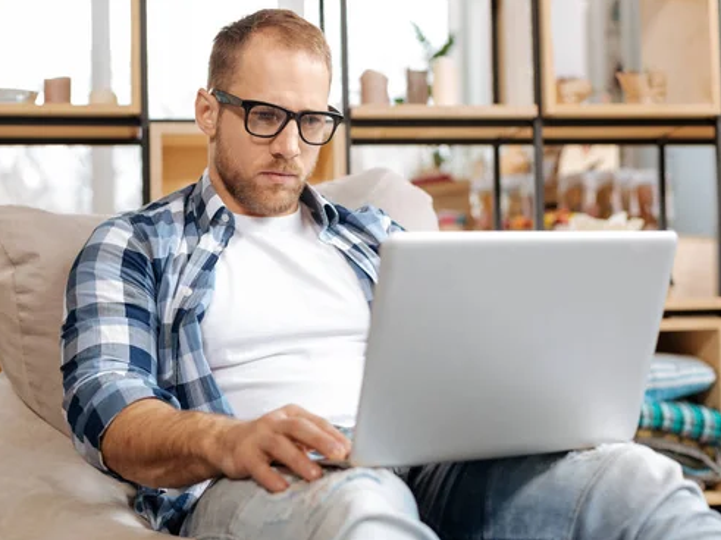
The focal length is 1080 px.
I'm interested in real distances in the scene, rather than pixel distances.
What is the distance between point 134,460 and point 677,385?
186cm

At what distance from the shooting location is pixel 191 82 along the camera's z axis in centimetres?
341

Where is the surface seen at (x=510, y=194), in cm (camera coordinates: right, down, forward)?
(56, -28, 407)

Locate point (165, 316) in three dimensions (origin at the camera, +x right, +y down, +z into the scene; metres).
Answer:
(-0.24, 0.06, 1.34)

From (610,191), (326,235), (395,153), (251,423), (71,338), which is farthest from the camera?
(395,153)

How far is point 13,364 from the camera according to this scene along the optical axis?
56.5 inches

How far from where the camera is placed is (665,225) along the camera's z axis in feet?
10.4

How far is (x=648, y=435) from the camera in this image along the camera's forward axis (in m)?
2.64

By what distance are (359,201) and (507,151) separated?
2383 mm

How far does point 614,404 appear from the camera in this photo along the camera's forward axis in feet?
3.42

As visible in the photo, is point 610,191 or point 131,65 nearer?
point 131,65

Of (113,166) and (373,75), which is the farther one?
(113,166)

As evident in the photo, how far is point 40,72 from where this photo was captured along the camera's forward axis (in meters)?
3.37

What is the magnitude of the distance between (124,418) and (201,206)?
44 cm

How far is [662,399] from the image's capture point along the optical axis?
2.68 m

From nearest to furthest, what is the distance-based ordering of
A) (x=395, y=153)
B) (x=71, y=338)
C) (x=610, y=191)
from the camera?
(x=71, y=338) < (x=610, y=191) < (x=395, y=153)

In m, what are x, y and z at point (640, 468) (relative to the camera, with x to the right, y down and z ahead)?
(0.26, 0.18, 1.00)

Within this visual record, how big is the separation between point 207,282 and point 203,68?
2.14 meters

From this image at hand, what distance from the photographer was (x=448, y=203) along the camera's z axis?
4.09 m

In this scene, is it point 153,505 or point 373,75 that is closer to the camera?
point 153,505

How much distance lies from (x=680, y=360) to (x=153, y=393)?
1.87m

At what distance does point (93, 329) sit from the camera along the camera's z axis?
48.4 inches

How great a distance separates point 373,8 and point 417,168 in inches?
35.8
